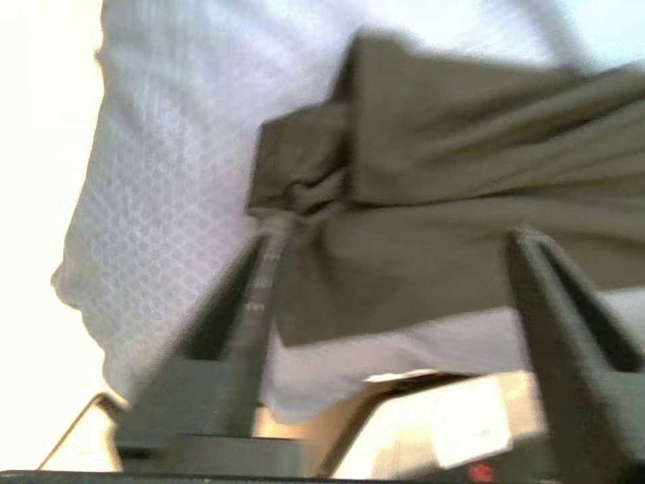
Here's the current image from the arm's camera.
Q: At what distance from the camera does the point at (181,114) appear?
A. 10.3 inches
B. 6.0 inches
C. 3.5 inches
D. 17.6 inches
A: A
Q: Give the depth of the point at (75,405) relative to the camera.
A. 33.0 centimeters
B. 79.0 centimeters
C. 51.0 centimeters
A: B
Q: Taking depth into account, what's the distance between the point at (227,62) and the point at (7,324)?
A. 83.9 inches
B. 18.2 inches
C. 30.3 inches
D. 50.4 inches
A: C
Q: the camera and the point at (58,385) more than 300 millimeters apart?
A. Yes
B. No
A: A
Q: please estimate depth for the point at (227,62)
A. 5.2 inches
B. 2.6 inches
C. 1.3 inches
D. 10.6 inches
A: D
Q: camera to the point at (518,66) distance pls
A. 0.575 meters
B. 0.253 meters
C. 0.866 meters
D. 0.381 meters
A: B
